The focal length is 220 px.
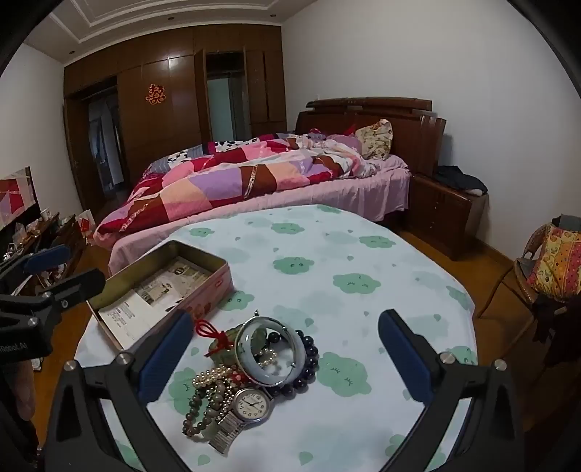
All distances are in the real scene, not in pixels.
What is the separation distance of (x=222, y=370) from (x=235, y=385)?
3.0cm

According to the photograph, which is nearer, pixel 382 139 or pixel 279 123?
pixel 382 139

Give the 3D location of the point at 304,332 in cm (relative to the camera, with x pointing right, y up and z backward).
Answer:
(2.4, -10.1, -25.1)

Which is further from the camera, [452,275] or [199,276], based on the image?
[452,275]

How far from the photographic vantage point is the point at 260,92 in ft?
9.227

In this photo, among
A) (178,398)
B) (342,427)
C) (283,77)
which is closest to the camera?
(342,427)

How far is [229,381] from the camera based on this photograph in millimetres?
180

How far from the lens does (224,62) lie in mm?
2671

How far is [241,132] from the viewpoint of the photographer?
3.302m

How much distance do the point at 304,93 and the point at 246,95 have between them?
859mm

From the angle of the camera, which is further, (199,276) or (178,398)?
(199,276)

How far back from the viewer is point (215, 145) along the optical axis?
2.006 m

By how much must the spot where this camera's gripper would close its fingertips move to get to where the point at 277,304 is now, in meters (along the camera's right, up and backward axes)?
(-0.010, -0.040, -0.165)

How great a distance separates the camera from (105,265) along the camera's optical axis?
143.5 centimetres

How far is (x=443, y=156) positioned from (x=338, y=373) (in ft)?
6.161

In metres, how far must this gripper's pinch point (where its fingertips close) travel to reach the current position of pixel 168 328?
0.069

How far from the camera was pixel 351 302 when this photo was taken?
28.3 centimetres

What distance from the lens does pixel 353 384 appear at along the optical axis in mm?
184

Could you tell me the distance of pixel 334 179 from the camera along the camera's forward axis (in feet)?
4.084

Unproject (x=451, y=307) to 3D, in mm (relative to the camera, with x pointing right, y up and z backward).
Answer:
(230, -82, -233)

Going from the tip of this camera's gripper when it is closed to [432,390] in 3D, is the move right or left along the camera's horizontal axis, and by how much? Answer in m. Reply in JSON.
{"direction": "right", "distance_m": 0.047}

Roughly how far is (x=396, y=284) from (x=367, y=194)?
1.081m

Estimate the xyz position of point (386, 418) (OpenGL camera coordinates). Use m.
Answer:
(0.095, -0.157, -0.143)

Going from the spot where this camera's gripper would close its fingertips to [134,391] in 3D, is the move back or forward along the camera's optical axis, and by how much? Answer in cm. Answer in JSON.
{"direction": "back", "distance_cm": 8.3}

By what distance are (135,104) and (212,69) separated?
1.416m

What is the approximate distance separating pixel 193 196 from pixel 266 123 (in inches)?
111.27

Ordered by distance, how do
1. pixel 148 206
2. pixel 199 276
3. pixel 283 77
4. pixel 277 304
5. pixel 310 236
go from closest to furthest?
1. pixel 277 304
2. pixel 199 276
3. pixel 310 236
4. pixel 148 206
5. pixel 283 77
